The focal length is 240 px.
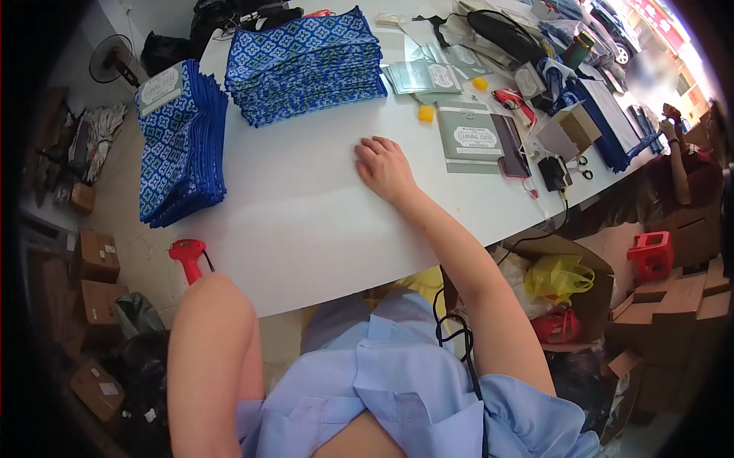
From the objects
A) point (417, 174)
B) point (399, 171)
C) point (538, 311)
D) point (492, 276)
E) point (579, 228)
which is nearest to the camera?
point (492, 276)

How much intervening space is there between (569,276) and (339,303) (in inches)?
40.87

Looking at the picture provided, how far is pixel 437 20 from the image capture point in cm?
55.0

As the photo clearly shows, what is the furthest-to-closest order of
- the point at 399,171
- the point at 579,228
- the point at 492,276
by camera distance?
the point at 579,228 → the point at 399,171 → the point at 492,276

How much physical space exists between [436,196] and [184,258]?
1.692 ft

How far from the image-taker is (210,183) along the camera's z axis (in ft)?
1.09

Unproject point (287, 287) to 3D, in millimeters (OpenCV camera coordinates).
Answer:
(-157, 112, 381)

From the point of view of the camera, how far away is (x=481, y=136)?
449 mm

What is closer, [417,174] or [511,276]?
[417,174]

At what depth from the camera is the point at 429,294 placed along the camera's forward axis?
0.54m

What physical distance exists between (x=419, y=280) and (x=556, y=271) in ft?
2.63

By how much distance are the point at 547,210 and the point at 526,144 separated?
0.16 meters

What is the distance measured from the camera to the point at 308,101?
43.5cm

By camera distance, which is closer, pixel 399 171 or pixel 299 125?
pixel 399 171

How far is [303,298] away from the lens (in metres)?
0.38

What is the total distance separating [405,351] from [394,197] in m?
0.24

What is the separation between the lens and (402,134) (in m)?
0.46

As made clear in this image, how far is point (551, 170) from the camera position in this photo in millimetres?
419

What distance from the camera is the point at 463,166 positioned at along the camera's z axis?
1.464 ft

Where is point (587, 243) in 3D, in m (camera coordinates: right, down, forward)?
(1.304, 0.128, 1.020)

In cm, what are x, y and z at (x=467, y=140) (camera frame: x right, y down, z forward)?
(18.8, -17.4, 44.6)

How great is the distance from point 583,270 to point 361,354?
108.4 cm
